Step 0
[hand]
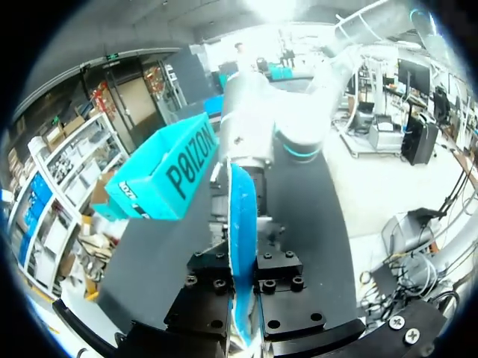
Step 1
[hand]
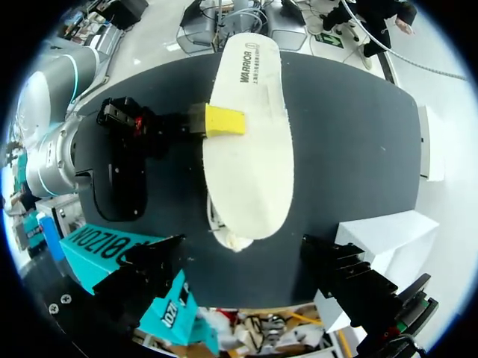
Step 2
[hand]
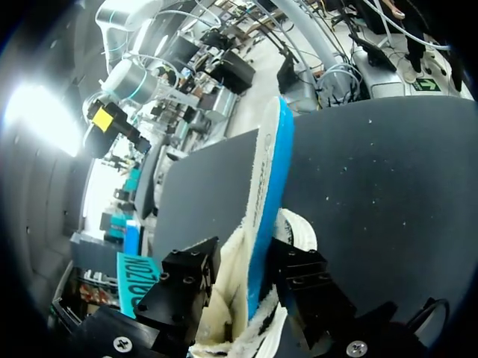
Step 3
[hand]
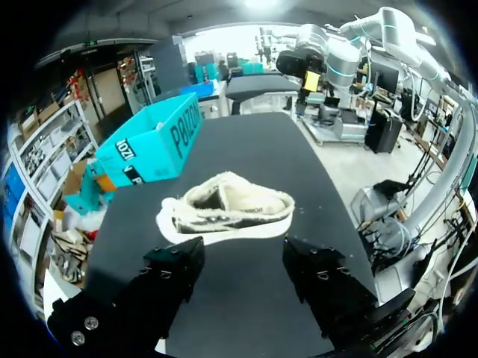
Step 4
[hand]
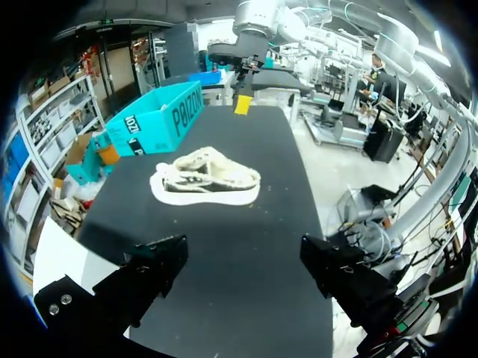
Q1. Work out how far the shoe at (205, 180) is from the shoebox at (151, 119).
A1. Around 0.294m

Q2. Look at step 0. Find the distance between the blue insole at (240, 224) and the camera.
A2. Around 0.087m

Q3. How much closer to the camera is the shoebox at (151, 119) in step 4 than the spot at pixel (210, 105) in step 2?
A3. 1.311m

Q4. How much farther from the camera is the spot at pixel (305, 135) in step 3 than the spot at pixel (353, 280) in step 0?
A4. 1.709m

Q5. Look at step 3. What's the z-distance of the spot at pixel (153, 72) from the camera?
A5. Around 2.599m

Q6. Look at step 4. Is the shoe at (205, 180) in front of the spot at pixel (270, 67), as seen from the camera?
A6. Yes

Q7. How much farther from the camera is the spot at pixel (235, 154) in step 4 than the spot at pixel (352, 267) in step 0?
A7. 0.256m

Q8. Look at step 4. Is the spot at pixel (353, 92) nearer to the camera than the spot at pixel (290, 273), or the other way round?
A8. The spot at pixel (290, 273)

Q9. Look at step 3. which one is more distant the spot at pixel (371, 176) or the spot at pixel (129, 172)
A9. The spot at pixel (371, 176)

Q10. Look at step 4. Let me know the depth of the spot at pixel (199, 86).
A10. Around 0.633m

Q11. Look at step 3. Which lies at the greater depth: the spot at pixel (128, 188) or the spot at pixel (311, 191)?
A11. The spot at pixel (128, 188)

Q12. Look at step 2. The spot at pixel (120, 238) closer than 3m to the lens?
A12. Yes

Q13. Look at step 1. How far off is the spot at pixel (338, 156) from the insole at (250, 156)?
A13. Around 0.241m

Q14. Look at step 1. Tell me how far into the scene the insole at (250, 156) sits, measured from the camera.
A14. Around 0.138m

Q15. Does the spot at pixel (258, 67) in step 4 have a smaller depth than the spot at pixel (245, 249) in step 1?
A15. Yes

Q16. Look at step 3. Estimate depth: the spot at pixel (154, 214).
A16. Around 0.344m

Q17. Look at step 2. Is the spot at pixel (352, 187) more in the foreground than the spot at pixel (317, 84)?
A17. Yes

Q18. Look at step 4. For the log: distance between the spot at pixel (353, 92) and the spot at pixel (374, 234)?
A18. Around 1.759m

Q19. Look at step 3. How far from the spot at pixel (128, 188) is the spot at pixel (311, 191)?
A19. Around 0.544m

